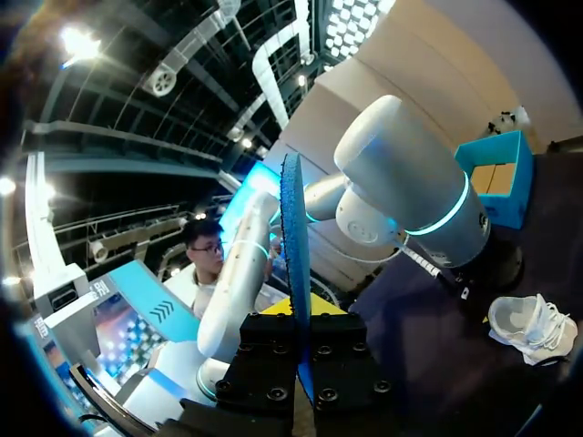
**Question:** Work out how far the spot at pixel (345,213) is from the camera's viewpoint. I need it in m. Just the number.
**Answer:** 0.27

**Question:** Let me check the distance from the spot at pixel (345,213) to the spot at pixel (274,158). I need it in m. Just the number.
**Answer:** 1.80

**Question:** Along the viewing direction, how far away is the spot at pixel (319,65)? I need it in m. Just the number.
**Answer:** 5.36

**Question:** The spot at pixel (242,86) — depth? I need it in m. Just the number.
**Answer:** 5.28

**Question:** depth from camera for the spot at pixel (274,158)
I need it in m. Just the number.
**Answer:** 1.91

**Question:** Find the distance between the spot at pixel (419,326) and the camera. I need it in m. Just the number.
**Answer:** 0.48

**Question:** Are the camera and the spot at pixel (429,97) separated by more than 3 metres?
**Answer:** No.

